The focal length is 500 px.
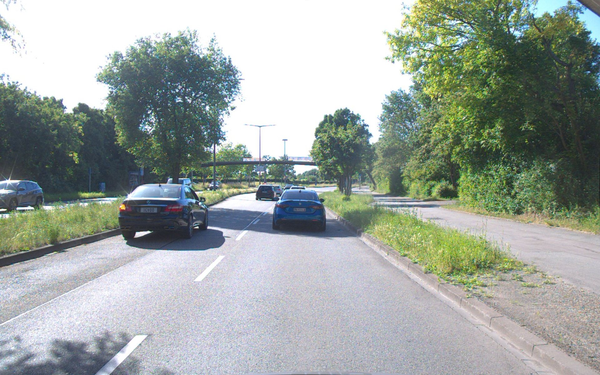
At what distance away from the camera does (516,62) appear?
671 inches

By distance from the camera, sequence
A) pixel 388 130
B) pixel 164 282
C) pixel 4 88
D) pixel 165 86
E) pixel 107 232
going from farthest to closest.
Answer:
pixel 388 130
pixel 4 88
pixel 165 86
pixel 107 232
pixel 164 282

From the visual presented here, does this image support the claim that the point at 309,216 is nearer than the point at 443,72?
Yes

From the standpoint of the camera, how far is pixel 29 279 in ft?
26.0

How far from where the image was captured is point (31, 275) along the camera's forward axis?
329 inches

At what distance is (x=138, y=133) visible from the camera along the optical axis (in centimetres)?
2813

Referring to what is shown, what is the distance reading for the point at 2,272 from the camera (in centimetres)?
858

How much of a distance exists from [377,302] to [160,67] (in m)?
23.9

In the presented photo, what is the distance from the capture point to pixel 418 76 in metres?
23.0

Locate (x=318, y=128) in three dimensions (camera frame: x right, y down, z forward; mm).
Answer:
(2132, -8018, 76399)

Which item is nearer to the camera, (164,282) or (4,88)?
(164,282)

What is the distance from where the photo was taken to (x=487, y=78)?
720 inches

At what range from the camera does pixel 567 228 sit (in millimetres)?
15255

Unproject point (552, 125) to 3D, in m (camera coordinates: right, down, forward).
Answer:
(10.20, -2.31, 20.83)

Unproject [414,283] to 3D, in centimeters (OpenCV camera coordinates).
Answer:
(178, 153, 818)

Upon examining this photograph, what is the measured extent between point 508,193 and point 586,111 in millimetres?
5051

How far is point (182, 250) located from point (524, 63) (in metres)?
12.5

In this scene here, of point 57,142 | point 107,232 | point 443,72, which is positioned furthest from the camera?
point 57,142

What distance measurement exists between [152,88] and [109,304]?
2332 cm

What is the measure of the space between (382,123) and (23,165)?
142 ft

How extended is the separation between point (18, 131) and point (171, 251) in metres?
41.3

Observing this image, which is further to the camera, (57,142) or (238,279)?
(57,142)

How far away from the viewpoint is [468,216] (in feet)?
71.3
